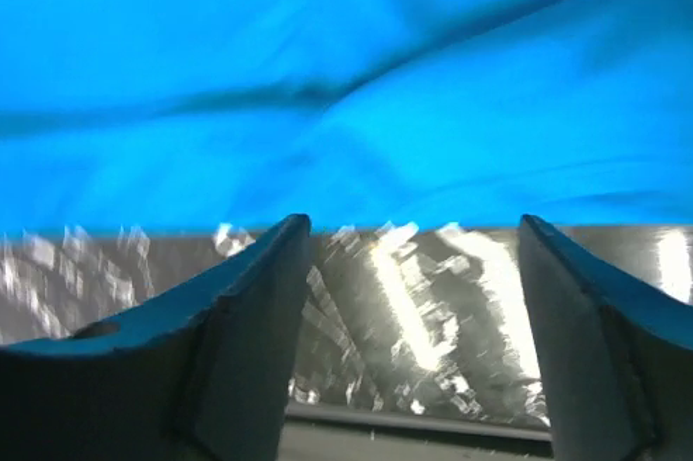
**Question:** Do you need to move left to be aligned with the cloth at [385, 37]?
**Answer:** yes

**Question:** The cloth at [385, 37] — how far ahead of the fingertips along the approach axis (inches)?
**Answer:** 4.8in

